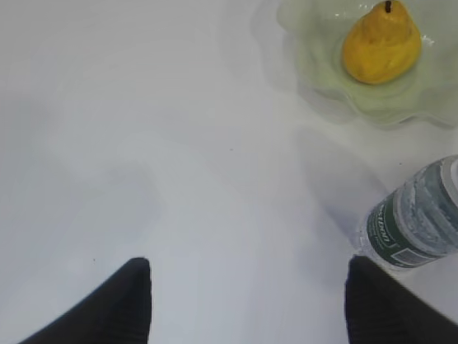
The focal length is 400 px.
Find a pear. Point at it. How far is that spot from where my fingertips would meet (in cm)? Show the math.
Where the fingertips would meet: pixel (249, 286), depth ≈ 12.0 cm
Pear: pixel (381, 42), depth ≈ 37.4 cm
Forward = object depth - fingertip depth = 37.4 - 12.0 = 25.4 cm
Right of the fingertips ≈ 12.6 cm
Down from the fingertips ≈ -15.7 cm
Straight-line distance = √(forward² + right² + down²) = √(25.4² + 12.6² + (-15.7)²) = 32.4 cm
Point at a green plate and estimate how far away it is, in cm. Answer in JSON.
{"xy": [455, 85], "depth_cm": 41.4}
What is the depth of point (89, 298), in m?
0.093
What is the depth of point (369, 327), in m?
0.101
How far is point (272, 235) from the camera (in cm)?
36.4
